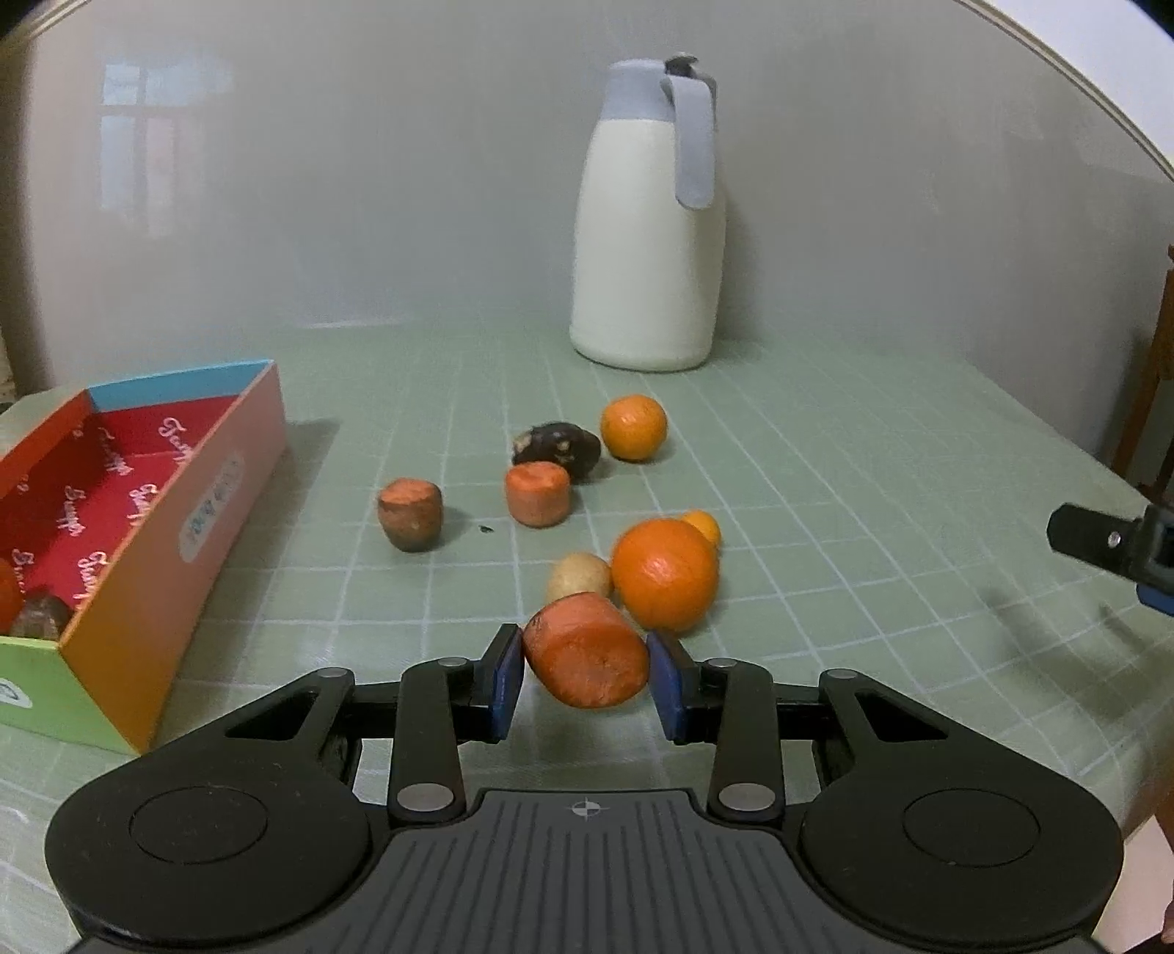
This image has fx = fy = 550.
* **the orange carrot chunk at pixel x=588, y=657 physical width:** 2.6 centimeters
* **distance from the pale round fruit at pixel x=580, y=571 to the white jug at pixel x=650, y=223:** 29.4 centimeters
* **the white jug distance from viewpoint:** 36.6 centimeters
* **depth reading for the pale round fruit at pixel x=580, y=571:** 19.5 centimeters
